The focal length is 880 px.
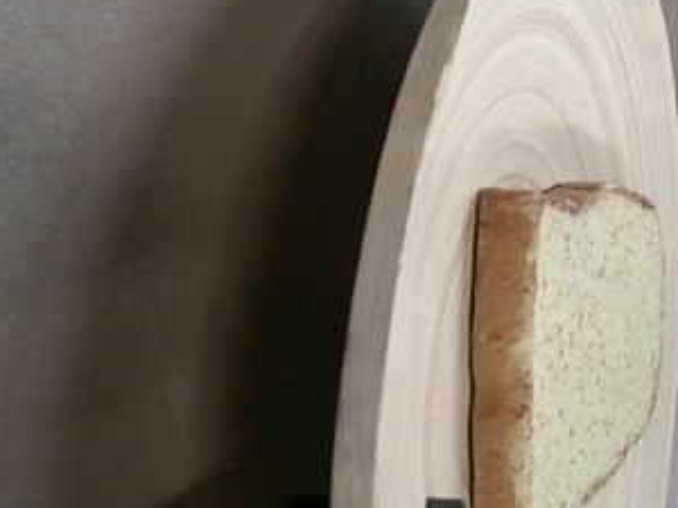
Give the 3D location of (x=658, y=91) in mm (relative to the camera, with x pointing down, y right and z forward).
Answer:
(-62, 121, 321)

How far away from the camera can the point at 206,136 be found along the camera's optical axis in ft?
0.550

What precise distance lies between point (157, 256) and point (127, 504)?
0.043m

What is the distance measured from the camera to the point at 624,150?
0.316 meters

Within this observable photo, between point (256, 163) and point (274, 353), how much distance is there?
1.61 inches

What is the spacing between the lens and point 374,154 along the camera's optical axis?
0.731 feet

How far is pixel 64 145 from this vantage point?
139mm

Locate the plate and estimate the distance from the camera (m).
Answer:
(480,132), 0.221 m

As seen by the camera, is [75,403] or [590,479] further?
[590,479]

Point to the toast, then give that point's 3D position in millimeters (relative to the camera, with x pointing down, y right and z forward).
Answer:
(575, 355), at (30, 70, 254)

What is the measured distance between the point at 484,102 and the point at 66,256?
11.7cm

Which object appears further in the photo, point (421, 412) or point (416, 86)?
point (421, 412)

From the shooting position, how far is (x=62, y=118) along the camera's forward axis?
13.8cm

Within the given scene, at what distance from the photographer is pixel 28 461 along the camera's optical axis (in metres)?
0.137

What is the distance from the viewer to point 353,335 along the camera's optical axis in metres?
0.140

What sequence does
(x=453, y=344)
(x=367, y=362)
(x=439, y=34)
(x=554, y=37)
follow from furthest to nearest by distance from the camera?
1. (x=554, y=37)
2. (x=453, y=344)
3. (x=439, y=34)
4. (x=367, y=362)

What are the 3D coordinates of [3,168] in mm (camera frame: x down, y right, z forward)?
(-12, -47, 130)

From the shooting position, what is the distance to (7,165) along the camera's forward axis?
13.0 centimetres

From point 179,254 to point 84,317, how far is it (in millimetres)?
24
